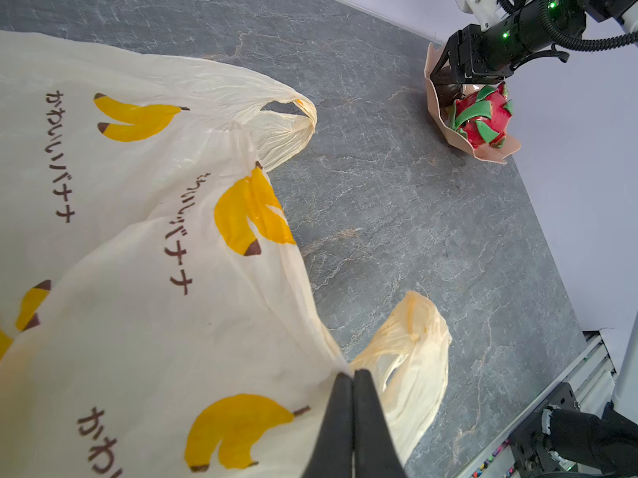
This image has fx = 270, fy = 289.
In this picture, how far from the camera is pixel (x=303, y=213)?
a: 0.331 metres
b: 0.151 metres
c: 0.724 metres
a
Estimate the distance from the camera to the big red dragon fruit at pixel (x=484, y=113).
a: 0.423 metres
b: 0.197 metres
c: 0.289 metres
a
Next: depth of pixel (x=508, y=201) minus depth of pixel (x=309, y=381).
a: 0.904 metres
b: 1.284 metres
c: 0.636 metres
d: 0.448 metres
d
